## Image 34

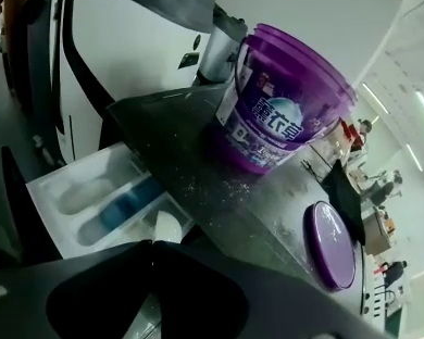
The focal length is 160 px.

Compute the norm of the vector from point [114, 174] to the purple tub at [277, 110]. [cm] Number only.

23.9

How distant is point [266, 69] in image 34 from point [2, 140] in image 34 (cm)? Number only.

150.0

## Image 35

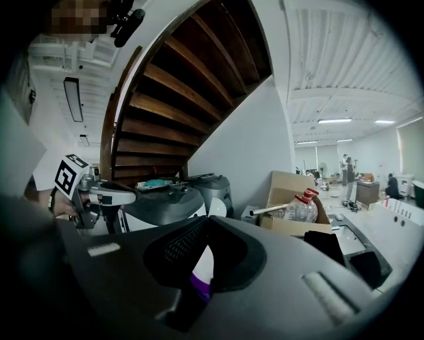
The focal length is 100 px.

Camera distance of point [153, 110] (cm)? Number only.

82.4

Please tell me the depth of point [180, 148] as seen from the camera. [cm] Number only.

164.5

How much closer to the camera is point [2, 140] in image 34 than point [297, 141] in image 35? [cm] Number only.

320.2

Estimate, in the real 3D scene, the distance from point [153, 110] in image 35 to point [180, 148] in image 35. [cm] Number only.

85.5

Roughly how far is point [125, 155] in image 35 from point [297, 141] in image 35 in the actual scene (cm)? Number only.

592.2

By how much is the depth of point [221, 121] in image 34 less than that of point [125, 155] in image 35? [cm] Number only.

87.0

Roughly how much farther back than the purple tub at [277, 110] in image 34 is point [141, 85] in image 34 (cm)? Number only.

20.7

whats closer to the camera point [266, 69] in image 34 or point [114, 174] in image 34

point [266, 69] in image 34

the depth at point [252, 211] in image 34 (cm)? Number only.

20.7

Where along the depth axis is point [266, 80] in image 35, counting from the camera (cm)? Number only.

108.5

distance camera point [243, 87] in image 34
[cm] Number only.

19.7

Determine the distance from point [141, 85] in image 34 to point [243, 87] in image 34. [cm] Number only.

32.7

